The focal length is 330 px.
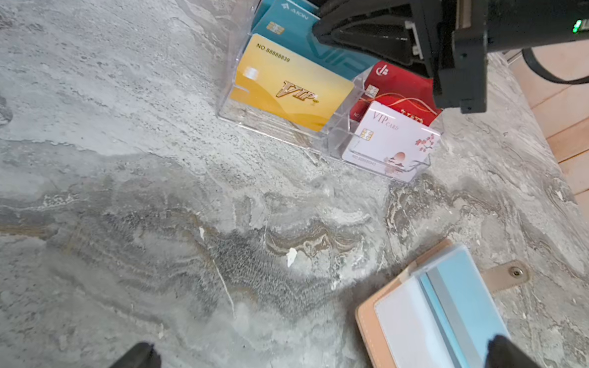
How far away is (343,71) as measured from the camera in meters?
0.246

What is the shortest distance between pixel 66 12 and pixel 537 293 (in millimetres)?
515

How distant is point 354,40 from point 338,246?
0.460 ft

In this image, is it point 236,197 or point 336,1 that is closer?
point 336,1

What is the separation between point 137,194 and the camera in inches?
7.86

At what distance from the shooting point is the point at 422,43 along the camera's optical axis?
0.172 metres

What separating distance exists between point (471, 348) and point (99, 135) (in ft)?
0.970

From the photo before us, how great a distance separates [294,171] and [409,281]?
11.9cm

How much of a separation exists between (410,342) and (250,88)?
0.208 metres

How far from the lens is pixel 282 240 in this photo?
236mm

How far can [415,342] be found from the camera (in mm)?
239

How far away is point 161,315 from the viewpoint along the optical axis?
184 millimetres

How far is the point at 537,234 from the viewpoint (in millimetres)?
441

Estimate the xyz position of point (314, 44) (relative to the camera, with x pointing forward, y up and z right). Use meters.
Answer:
(0.228, 0.091, 0.014)

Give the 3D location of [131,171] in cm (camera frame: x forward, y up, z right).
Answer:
(20.3, 0.7, -9.4)

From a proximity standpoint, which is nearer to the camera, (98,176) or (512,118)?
(98,176)

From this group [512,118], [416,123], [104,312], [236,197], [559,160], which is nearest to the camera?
[104,312]

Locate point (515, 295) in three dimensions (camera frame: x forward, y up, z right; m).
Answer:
(0.358, -0.115, 0.245)

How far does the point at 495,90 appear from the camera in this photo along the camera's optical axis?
575mm

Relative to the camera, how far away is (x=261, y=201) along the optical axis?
0.239 meters

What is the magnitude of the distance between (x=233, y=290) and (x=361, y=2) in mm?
172

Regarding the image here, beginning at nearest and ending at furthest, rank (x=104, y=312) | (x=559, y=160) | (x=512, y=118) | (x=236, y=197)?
(x=104, y=312) → (x=236, y=197) → (x=512, y=118) → (x=559, y=160)

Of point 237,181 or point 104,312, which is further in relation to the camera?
point 237,181
